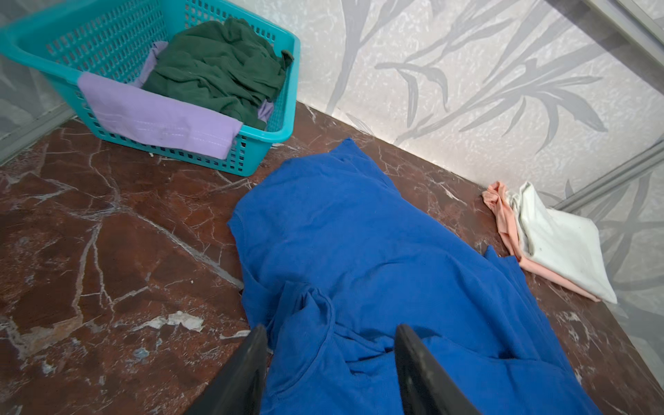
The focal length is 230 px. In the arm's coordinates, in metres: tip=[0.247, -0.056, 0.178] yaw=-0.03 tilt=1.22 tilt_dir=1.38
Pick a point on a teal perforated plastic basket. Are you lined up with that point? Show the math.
Teal perforated plastic basket: at (95, 36)
Going straight down, the gripper lands at: (251, 389)
Gap right in the image: about -0.270 m
Gap up in the image: about 0.315 m
Image right, in the arm's axes = (cos(yaw), sin(yaw)) = (cos(-0.03), sin(-0.03)) = (1.000, -0.030)
Image up, in the arm's axes = (-sin(yaw), cos(yaw)) = (0.030, 1.000)
Move = gap right * image right + gap up * image up = -0.270 * (1.000, -0.030) + 0.315 * (0.030, 1.000) = (-0.261, 0.323) m
New position = tip + move = (0.247, -0.056) + (-0.261, 0.323) = (-0.014, 0.267) m
Distance to move = sqrt((-0.261)^2 + 0.323^2) = 0.415 m
Lined up (within 0.02 m)? 0.415 >= 0.02, so no
